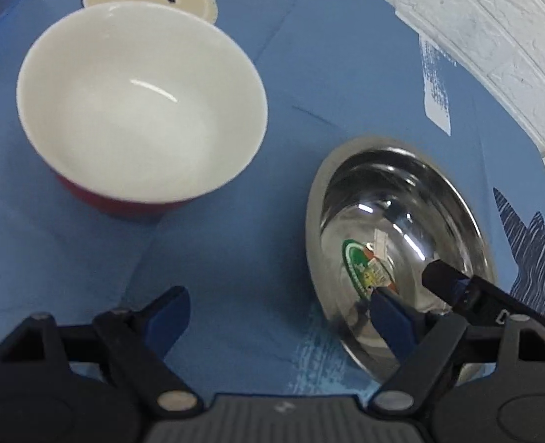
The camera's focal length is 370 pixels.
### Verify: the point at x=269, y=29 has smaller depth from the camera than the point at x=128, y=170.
no

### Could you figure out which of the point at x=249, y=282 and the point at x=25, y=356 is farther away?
In terms of distance to the camera, between the point at x=249, y=282 and the point at x=25, y=356 the larger belongs to the point at x=249, y=282.

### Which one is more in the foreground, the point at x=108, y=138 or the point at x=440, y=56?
Of the point at x=108, y=138 and the point at x=440, y=56, the one in front from the camera's view is the point at x=108, y=138.

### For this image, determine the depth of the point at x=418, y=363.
The point at x=418, y=363 appears at a camera distance of 2.8 inches.

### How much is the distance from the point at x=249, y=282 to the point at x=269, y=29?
In the real scene, the point at x=249, y=282 and the point at x=269, y=29 are separated by 8.2 inches, point to point.

